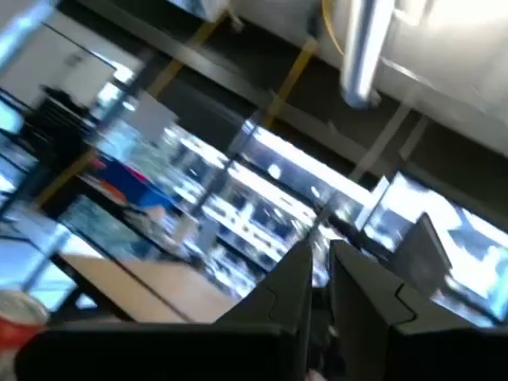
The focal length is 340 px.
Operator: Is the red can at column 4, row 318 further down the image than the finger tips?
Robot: Yes
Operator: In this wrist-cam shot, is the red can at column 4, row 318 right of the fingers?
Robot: No
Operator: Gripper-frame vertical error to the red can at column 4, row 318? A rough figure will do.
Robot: Down: 138 mm
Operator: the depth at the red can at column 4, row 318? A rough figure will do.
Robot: 283 mm
